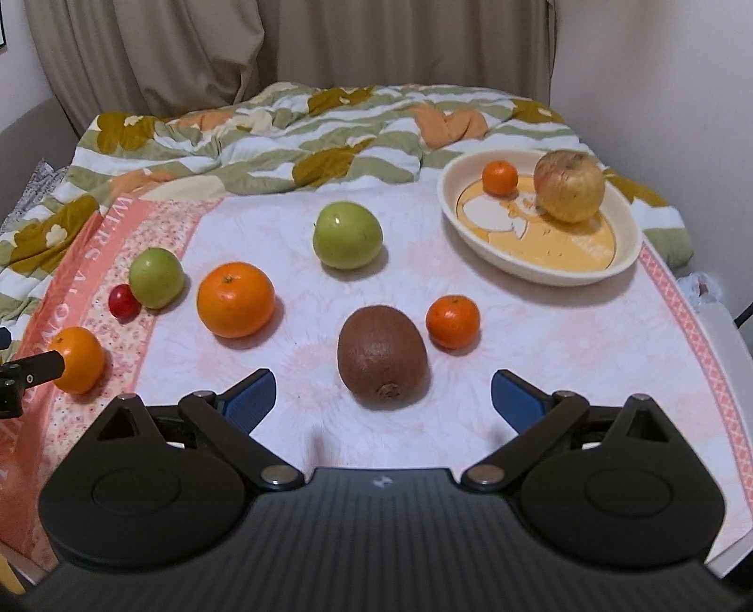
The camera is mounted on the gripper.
**Which has the shorter real-world length, the yellowish apple or the small tangerine?**
small tangerine

**Down or up: in the picture, where is the brown kiwi compared with the small tangerine?**
down

**The brown kiwi is where the cream bowl at (612, 269) has to end up. Which way does it move, left or right?**
left

**If you use the small tangerine as a reference, is the brown kiwi on the left or the right in the photo?**
left

**State whether the brown kiwi lies to the right or left of the yellowish apple as seen in the image.**
left

**Relative to where the brown kiwi is, is the small tangerine farther from the lens or closer to it?**
farther

